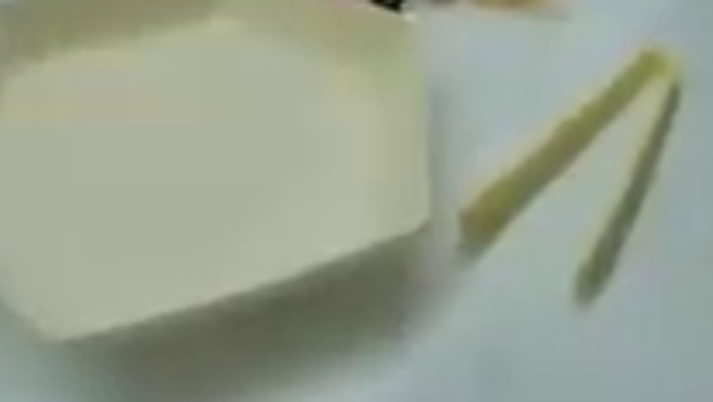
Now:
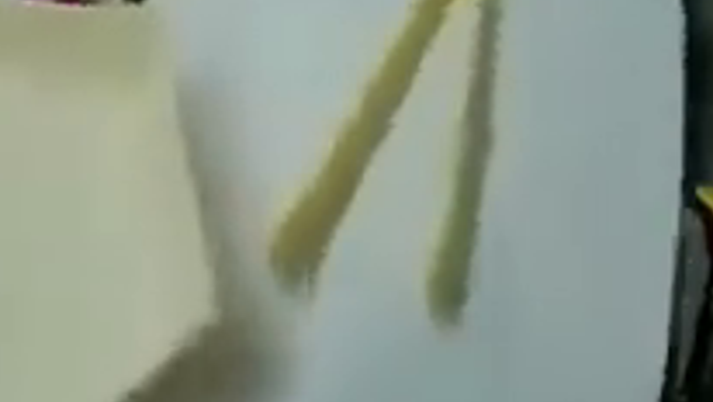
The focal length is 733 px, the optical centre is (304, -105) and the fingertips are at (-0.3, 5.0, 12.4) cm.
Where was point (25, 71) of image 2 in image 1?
[291, 39]
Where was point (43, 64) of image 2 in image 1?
[309, 37]
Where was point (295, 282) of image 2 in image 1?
[470, 250]
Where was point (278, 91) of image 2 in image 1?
[494, 111]
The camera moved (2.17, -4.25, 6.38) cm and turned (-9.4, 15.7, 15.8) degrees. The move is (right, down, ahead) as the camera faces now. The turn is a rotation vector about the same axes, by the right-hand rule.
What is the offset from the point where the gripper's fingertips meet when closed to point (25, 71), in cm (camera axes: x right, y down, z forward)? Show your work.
Match in image 1: (291, 39)
Lens distortion: too large to triangulate
Estimated depth ≈ 26.8 cm
Right of the camera ≈ -11.0 cm
Down from the camera ≈ 6.9 cm
From the fingertips = (right, down, depth) − fingertips = (-11.0, 6.9, 26.8) − (-0.3, 5.0, 12.4) = (-10.7, 1.9, 14.4) cm
If I closed now, would that point be between the fingertips? no
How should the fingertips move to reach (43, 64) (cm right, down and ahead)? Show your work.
Match in image 1: (309, 37)
Lens distortion: noticeable, but triangulation still works here
Corrected for the turn = (309, 37) rotated by (9.4, -15.7, -15.8) degrees = (130, -61)
Parallax in y = -61 − 64 = -125 px
Pixels from centre = -61 − (-105) = 44 px
Depth = (focal length × move down − pixels from centre × move ahead) / parallax = (733 × (-4.25) − 44 × 6.38) / (-125) = (-3115.25 − 280.72) / (-125) = -3395.97 / (-125) = 27.2 cm
Right of the camera ≈ -10.4 cm
Down from the camera ≈ 6.7 cm
From the fingertips = (right, down, depth) − fingertips = (-10.4, 6.7, 27.2) − (-0.3, 5.0, 12.4) = (-10.1, 1.7, 14.8) cm
If I closed now, would that point be between the fingertips? no
